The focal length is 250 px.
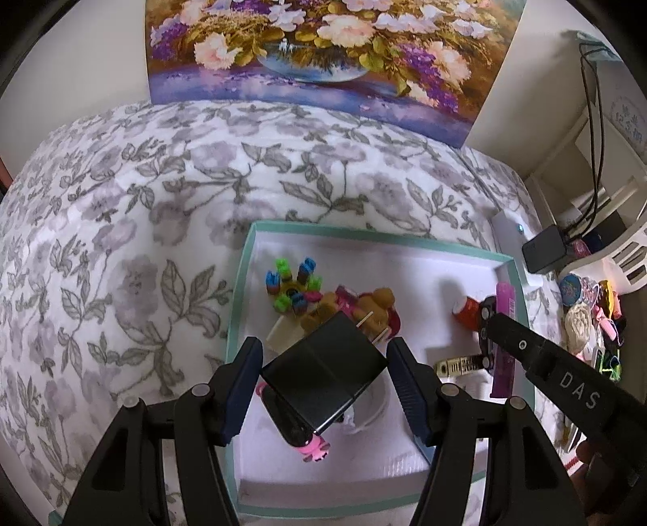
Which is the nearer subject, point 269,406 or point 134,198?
point 269,406

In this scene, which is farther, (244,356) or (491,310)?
(491,310)

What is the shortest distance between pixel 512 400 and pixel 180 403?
0.372 feet

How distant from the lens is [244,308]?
18.9cm

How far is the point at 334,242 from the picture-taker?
22.1cm

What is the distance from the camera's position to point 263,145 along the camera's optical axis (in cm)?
27.6

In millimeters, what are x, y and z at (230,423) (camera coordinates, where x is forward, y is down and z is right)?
(67, 47, -30)

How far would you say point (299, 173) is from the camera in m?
0.263

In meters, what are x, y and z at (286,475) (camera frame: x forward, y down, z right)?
(0.147, 0.153, -0.028)

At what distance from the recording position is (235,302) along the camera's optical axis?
17.4 centimetres

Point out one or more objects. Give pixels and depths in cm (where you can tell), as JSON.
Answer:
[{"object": "red-capped small bottle", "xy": [469, 310], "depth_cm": 20.3}, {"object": "pink-ended black band", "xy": [299, 437]}, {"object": "black plug adapter", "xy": [324, 374], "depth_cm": 10.3}, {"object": "teal-rimmed white tray", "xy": [243, 283], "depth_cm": 18.5}, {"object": "colourful spiky toy", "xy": [293, 283], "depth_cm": 17.5}]

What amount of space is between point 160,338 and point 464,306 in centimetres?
27.4

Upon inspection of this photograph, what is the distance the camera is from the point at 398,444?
16.7 cm

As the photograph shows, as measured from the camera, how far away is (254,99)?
1.054 feet

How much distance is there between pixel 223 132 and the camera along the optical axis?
0.916 ft

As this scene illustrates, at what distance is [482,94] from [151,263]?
50.5cm

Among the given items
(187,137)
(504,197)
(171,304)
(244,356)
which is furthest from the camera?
(504,197)

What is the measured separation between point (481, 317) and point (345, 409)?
0.159 m
